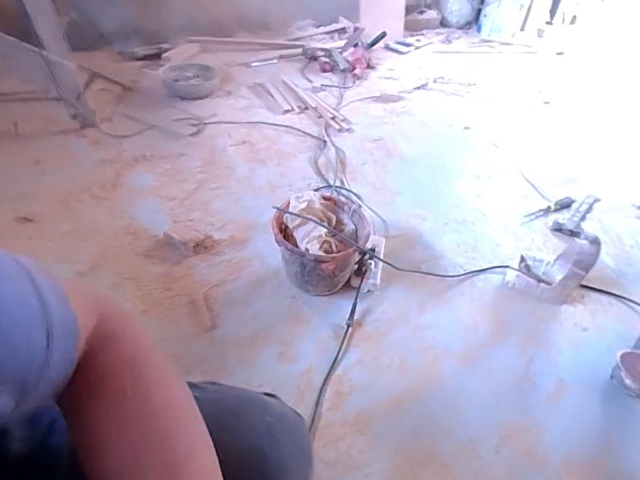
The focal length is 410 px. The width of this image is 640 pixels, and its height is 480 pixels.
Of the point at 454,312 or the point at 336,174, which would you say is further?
the point at 336,174

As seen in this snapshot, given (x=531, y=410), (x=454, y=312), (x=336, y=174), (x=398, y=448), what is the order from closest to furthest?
(x=398, y=448) < (x=531, y=410) < (x=454, y=312) < (x=336, y=174)

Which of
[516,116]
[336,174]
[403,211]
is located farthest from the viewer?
[516,116]

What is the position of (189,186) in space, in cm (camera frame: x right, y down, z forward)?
(-44.6, -18.1, 138.6)

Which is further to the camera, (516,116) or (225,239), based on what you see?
(516,116)

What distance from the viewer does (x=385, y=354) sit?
0.94 m

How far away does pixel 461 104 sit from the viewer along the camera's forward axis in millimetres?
2049

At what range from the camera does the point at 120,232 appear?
1203mm

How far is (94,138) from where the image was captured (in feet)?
5.10

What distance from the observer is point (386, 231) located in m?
1.25

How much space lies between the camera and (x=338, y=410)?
2.718ft

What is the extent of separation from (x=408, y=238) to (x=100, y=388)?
3.560ft

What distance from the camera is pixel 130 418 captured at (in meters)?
0.25

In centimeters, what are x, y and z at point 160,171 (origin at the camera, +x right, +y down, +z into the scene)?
(-57.3, -24.5, 146.5)

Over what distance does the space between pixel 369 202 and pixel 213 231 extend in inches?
20.43

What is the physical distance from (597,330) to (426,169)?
78.2 centimetres

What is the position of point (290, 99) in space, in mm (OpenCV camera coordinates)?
(-156, -733, 2119)

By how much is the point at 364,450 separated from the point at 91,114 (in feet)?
5.19

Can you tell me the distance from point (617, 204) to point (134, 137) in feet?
6.07

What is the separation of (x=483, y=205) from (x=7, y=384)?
1.39m

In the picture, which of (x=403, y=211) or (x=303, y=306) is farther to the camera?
(x=403, y=211)

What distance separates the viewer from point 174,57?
2.39 metres

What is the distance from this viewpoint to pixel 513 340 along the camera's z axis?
38.75 inches
